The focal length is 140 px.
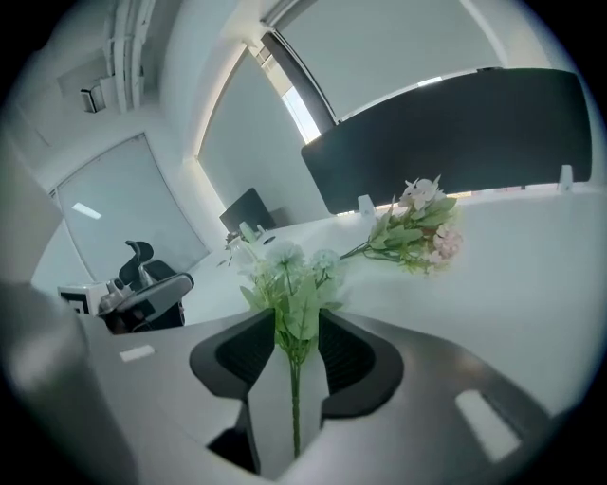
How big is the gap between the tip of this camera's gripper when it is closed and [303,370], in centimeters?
9.2

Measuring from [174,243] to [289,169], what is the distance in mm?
1339

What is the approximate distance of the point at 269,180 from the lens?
0.808m

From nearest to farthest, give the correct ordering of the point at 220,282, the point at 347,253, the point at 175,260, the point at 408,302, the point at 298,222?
the point at 408,302 → the point at 347,253 → the point at 220,282 → the point at 298,222 → the point at 175,260

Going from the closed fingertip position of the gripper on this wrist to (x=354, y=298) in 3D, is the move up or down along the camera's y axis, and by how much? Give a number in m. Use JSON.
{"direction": "down", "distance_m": 0.029}

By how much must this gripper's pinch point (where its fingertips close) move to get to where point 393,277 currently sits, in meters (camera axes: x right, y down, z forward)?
(0.138, -0.001, 0.073)

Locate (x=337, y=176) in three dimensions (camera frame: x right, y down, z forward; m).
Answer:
(0.100, -0.177, 0.371)

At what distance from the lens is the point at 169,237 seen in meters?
1.111

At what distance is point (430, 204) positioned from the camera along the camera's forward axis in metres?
0.142

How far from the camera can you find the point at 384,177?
29.7 cm

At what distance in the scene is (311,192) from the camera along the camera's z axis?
0.692m

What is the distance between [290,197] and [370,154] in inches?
21.87

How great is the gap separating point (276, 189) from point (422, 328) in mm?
862

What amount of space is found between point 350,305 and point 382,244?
10.0 centimetres

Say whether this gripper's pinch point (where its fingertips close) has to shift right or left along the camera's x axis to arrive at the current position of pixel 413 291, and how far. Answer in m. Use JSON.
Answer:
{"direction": "right", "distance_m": 0.147}

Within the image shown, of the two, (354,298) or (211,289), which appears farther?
(211,289)

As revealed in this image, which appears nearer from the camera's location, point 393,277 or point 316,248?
point 393,277

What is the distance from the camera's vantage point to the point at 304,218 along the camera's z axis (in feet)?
2.700

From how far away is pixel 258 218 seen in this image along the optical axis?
2.595 feet

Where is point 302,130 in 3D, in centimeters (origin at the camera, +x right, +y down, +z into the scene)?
(0.4, -48.1, 53.5)

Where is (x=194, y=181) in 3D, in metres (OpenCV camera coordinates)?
(-1.125, -0.626, 1.251)

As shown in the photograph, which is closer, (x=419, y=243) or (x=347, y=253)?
(x=419, y=243)

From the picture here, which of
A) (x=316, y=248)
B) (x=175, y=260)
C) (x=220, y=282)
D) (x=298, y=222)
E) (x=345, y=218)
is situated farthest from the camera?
(x=175, y=260)

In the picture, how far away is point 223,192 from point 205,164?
1.188 ft

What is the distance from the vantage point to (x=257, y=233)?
868 millimetres

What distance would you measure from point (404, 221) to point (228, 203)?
148.0cm

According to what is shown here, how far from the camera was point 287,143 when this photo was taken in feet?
1.955
